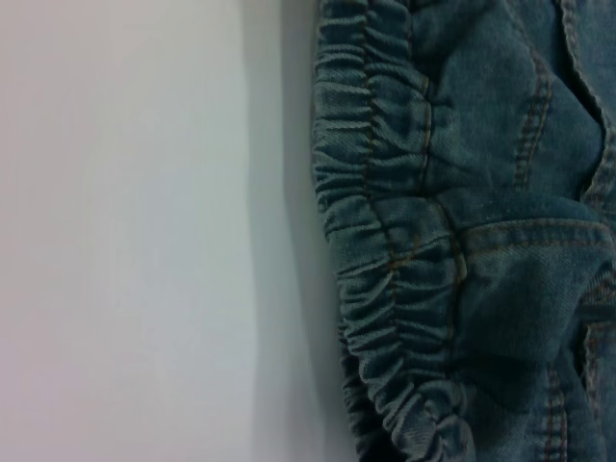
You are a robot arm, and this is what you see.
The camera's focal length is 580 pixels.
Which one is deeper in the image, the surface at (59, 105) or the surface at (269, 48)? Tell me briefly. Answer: The surface at (269, 48) is further away.
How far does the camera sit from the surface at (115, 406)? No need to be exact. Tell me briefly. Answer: It's roughly 7 in from the lens.
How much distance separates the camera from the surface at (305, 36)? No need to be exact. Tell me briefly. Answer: Around 8 in.
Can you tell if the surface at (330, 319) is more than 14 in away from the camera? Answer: nope
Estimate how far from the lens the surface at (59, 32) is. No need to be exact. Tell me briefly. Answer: About 7 in from the camera.
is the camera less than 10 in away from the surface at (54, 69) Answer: yep
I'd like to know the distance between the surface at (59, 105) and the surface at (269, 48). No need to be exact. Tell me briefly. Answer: Best guess: 3 in.
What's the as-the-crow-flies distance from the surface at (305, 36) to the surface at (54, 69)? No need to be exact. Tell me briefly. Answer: Estimated: 3 in.
